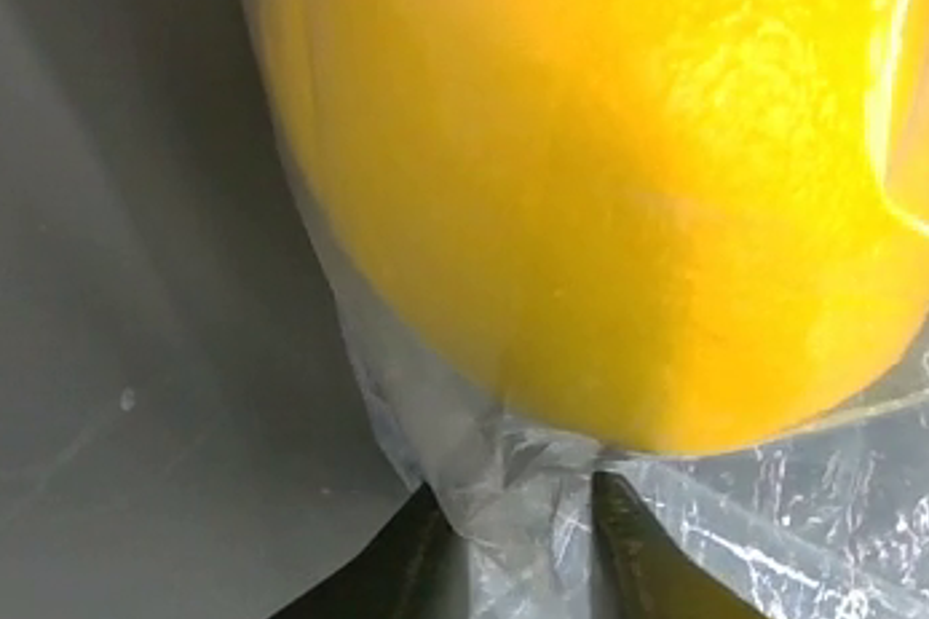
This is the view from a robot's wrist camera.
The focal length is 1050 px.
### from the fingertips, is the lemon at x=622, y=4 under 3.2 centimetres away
No.

